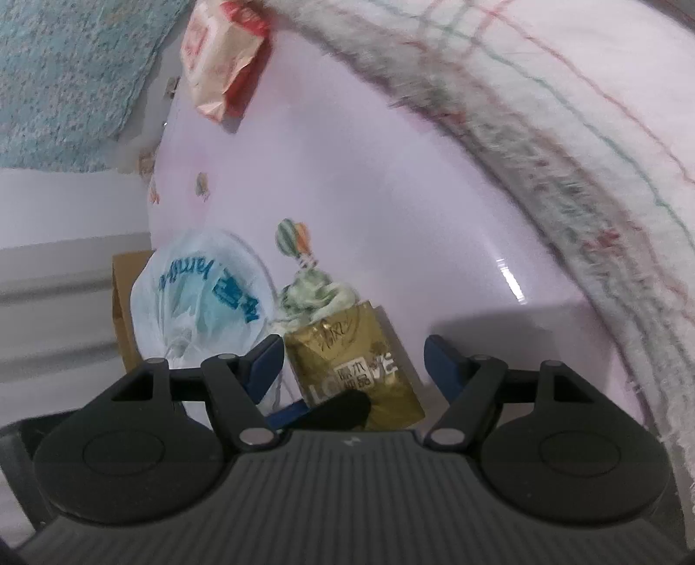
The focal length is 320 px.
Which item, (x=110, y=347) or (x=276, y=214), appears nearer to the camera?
(x=276, y=214)

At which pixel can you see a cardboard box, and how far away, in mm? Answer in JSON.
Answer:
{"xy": [124, 304], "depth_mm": 388}

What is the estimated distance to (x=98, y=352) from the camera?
1.38 meters

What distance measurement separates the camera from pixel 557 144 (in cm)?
10.4

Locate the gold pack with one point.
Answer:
[347,352]

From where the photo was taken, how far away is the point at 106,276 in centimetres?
163.8

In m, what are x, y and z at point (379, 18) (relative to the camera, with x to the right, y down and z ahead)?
(0.015, -0.148, 0.141)

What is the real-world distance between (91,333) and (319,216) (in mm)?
1920

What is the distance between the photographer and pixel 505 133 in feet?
0.39

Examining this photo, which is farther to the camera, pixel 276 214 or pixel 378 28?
pixel 276 214

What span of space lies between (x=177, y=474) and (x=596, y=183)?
15.5 cm

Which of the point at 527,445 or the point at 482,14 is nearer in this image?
the point at 527,445

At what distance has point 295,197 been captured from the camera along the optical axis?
268 mm

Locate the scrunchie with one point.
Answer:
[313, 299]

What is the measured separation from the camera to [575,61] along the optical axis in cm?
9.0

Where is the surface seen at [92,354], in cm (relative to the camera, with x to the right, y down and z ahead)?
(-146.4, 42.8, 134.6)

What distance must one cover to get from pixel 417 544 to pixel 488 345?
0.503ft

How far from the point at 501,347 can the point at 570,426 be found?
12.0 centimetres

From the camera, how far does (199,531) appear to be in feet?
0.11

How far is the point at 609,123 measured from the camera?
0.09 meters
